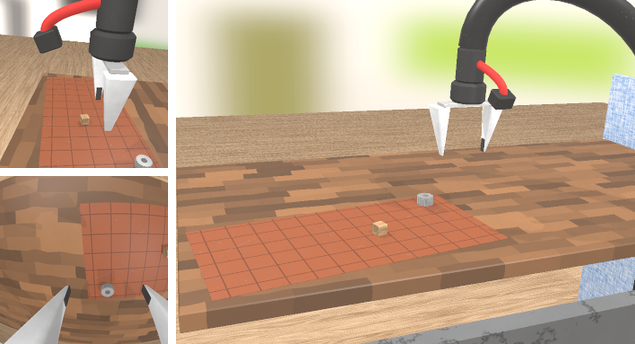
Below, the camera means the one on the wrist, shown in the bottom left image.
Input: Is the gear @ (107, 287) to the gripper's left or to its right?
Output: Right
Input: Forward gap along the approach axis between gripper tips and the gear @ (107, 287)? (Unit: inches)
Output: About 4.7 in
